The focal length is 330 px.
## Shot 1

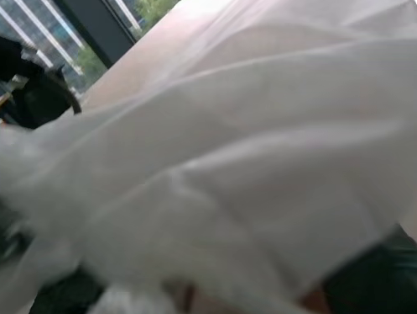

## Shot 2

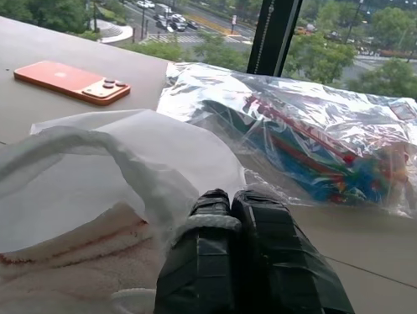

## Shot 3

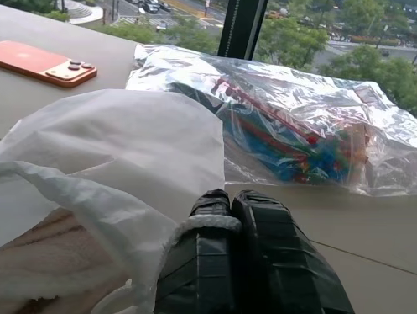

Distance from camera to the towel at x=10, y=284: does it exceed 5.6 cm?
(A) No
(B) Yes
B
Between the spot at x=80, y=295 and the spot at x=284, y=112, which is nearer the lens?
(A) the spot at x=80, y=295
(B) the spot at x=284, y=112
A
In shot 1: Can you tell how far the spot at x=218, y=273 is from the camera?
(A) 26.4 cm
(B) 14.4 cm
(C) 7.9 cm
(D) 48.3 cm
C
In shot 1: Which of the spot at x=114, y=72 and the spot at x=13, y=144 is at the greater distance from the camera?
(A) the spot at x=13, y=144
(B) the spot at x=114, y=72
B
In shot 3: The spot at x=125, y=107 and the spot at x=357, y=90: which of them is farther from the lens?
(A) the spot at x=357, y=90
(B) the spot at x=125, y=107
A
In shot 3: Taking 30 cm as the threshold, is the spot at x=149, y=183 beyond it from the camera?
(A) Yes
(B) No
B
